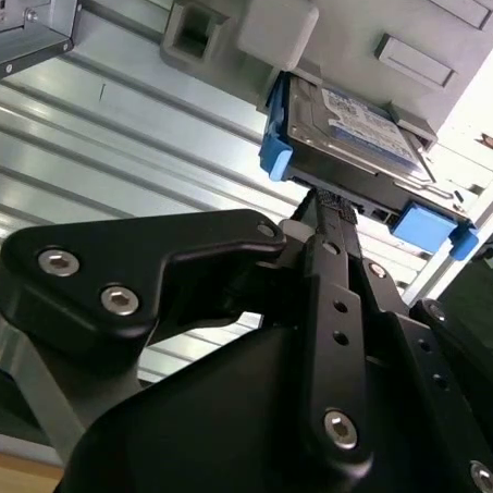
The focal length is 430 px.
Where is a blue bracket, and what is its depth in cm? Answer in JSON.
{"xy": [421, 226], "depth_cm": 21.4}
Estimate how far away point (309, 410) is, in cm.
6.4
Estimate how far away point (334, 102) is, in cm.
27.2
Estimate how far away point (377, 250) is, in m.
0.419
